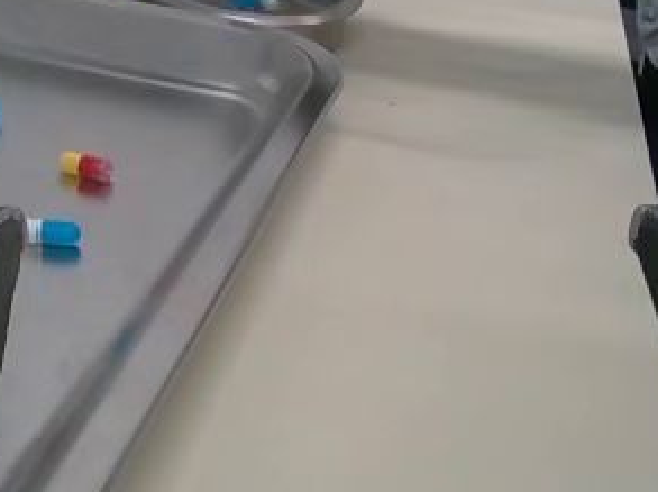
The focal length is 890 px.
[request] What's the additional depth of the surface at column 371, row 21 compared with the surface at column 223, row 261 in cm? Leave out the unit.
[reply] 20.9
[request] Looking at this photo, what's the depth of the surface at column 308, row 82 in cm? Leave out the unit.
[reply] 32.0
[request] The surface at column 30, row 196 — depth in cm? Leave out the unit.
[reply] 27.7
[request] Which one's further back, the surface at column 540, row 470 or the surface at column 650, row 219?
[reply] surface at column 540, row 470
[request] How far is the surface at column 30, row 196 located from the surface at column 540, row 470 in cm? Leave out the unit.
[reply] 17.0
[request] How far is the surface at column 308, row 82 away from the surface at column 371, row 21 in cm? Leave out the unit.
[reply] 13.2
[request] dist the surface at column 367, row 214 to the surface at column 650, row 219 in cm? Leave out the unit.
[reply] 19.4
